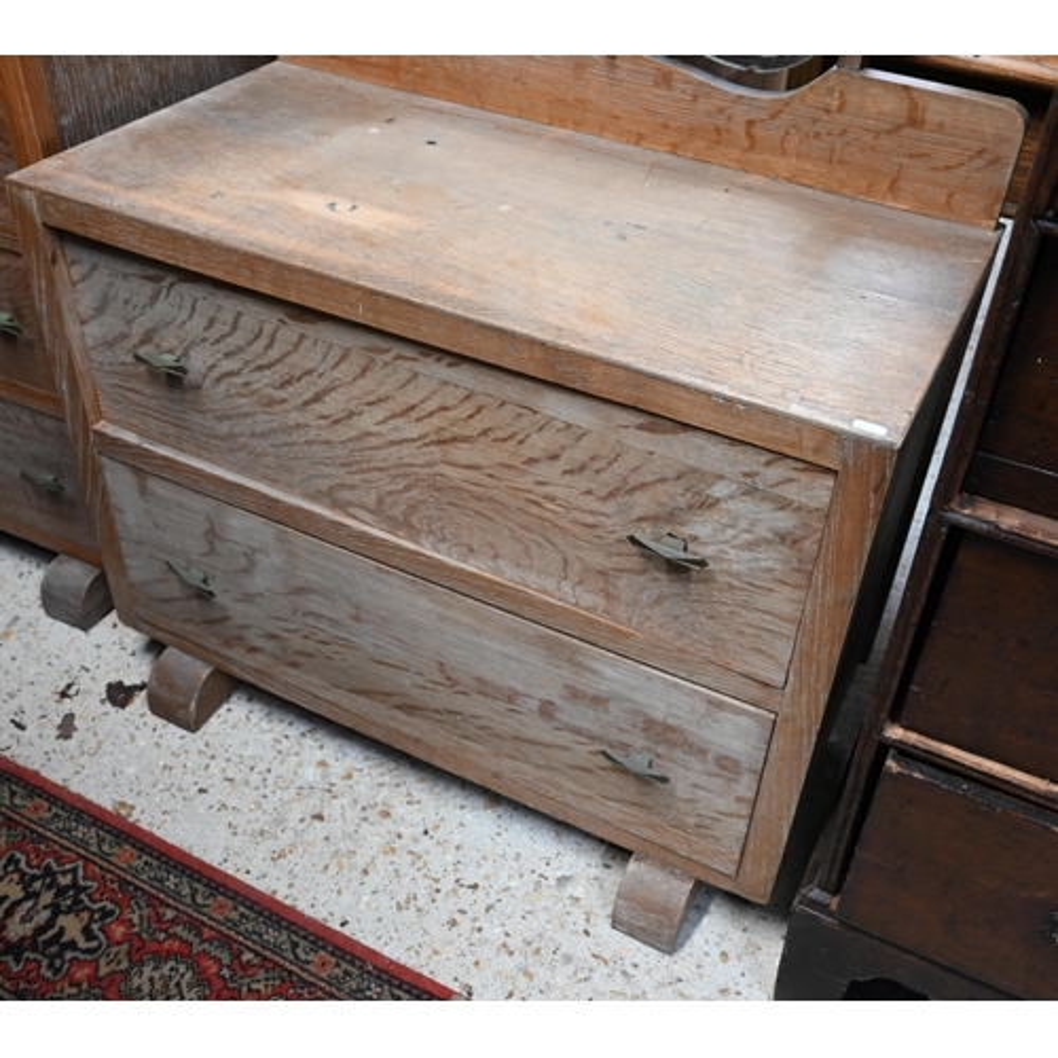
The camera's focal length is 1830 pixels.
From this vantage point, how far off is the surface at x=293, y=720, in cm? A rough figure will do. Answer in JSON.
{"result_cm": 220}
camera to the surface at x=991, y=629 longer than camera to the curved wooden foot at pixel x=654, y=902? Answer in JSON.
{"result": false}
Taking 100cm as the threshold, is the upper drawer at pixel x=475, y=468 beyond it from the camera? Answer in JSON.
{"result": true}
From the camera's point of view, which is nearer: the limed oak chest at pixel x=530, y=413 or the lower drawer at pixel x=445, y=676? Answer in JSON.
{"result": "limed oak chest"}
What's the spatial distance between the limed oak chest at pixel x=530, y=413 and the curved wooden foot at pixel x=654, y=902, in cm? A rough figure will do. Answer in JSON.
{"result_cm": 58}
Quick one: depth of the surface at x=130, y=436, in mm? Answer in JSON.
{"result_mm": 1955}
